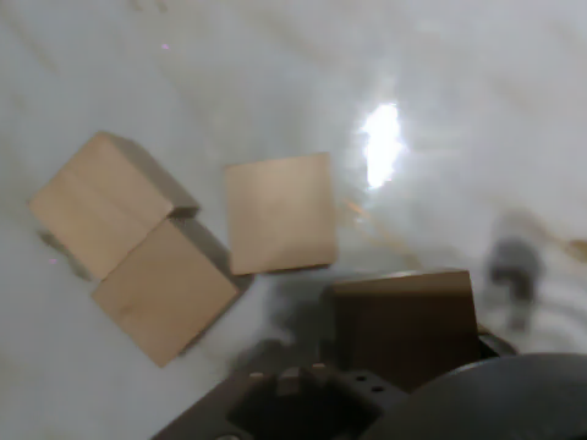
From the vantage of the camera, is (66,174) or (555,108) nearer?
(66,174)

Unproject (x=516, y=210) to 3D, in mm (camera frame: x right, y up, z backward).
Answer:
(116, 5, -286)

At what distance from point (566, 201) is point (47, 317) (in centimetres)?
28.4

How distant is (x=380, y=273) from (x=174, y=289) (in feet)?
0.355

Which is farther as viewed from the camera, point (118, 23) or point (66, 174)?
point (118, 23)

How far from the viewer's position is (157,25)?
299 millimetres

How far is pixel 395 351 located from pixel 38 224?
0.697ft

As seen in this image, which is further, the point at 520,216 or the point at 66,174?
the point at 520,216

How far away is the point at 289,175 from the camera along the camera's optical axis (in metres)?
0.246

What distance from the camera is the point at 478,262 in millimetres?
288

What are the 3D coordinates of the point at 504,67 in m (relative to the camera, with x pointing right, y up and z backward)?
(0.109, 0.079, -0.284)

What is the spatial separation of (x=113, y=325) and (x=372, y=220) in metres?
0.151

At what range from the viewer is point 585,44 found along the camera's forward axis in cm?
28.1

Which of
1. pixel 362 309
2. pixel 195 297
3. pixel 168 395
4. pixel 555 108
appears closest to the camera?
pixel 362 309

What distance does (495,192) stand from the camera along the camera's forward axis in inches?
11.27

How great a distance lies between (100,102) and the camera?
30.2 cm

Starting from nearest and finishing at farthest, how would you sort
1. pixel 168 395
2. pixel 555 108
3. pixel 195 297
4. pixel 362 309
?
pixel 362 309 → pixel 195 297 → pixel 555 108 → pixel 168 395

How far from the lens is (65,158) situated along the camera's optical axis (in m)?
0.304

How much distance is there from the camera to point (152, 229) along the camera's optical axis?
0.251 meters

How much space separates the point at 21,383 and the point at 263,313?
13.9 cm

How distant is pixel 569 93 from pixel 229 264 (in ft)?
0.638

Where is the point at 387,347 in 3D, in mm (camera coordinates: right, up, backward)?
(33, -45, -192)

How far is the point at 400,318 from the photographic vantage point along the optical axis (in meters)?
0.194
